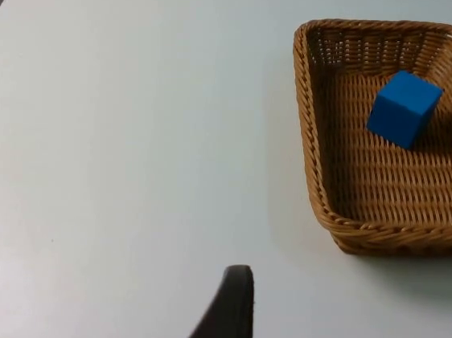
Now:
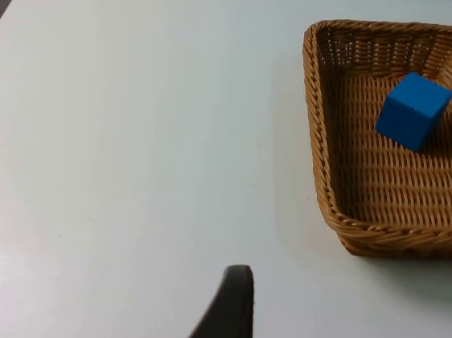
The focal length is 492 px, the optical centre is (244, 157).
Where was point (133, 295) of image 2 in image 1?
[126, 299]
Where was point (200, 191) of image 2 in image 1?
[193, 193]
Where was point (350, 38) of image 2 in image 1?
[340, 38]
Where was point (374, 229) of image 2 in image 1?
[366, 227]
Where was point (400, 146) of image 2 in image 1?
[392, 144]
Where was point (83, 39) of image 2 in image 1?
[73, 43]
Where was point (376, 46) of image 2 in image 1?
[366, 44]
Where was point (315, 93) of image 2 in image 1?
[306, 93]
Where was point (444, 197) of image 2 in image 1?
[436, 194]
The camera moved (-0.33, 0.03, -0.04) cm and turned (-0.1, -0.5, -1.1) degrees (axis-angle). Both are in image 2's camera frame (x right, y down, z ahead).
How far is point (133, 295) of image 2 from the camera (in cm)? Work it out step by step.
Same point in image 1: (126, 299)
Lens distortion: small
With the camera's turn undone = (126, 299) rotated by (0.1, 0.5, 1.1) degrees = (128, 296)
Disparity in x = 128 - 133 = -5 px, too small to triangulate
Depth: about 41.5 cm
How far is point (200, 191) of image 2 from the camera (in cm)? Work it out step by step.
Same point in image 1: (193, 193)
Lens distortion: small
With the camera's turn undone = (193, 193) rotated by (0.1, 0.5, 1.1) degrees = (197, 191)
Disparity in x = 197 - 200 = -3 px, too small to triangulate
Depth: about 48.9 cm
